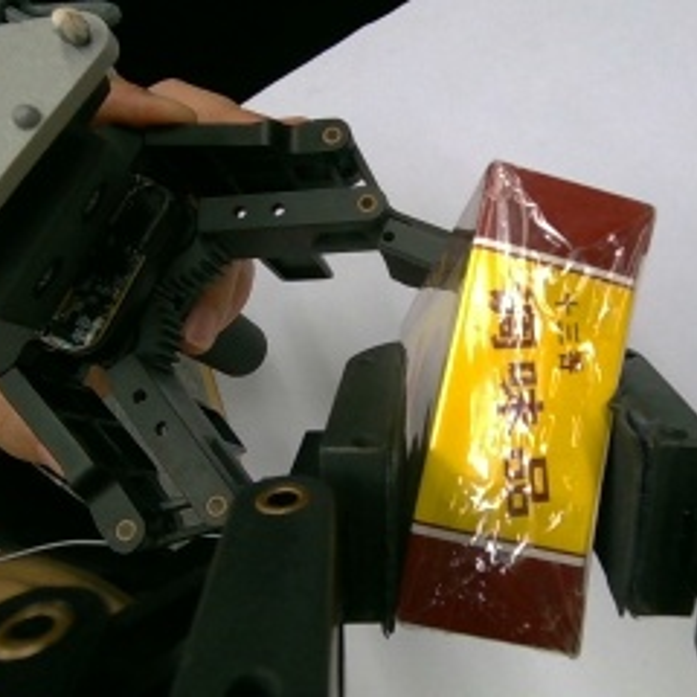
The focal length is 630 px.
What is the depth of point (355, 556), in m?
0.076
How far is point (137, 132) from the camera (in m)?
0.166
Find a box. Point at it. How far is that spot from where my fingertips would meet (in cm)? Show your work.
Where the fingertips would meet: pixel (484, 385), depth ≈ 11.2 cm
Box: pixel (518, 422), depth ≈ 8.3 cm
Ahead = object depth − fingertip depth = 8.3 − 11.2 = -2.9 cm
Right of the fingertips ≈ 0.2 cm
Down from the fingertips ≈ 0.3 cm
Total distance = √(ahead² + right² + down²) = √((-2.9)² + 0.2² + 0.3²) = 2.9 cm
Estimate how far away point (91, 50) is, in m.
0.115
